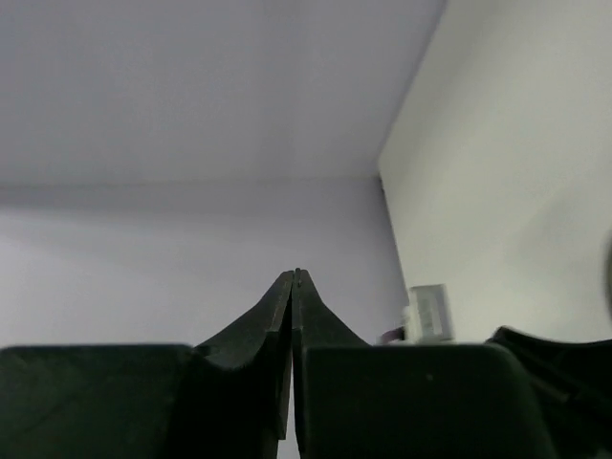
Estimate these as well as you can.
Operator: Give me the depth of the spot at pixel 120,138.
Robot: Roughly 740 millimeters.
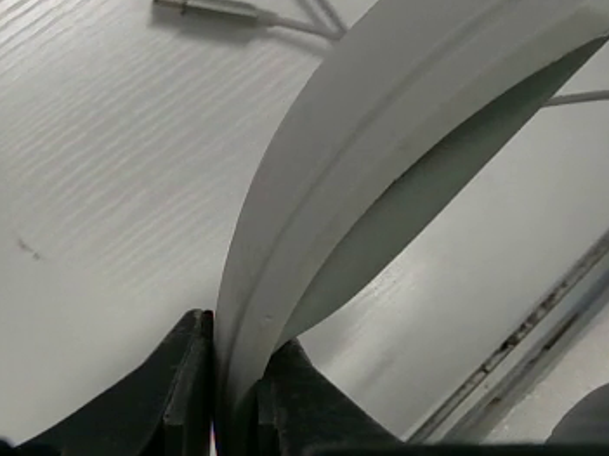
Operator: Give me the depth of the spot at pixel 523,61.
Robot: Roughly 83 millimeters.
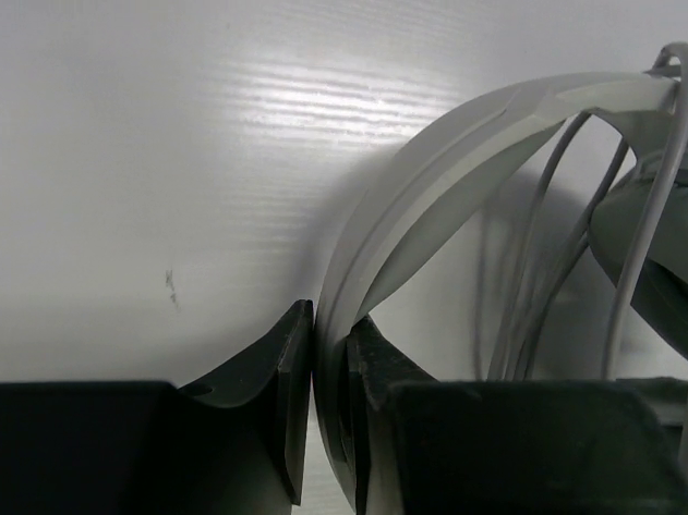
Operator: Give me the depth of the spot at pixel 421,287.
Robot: Roughly 187 millimeters.
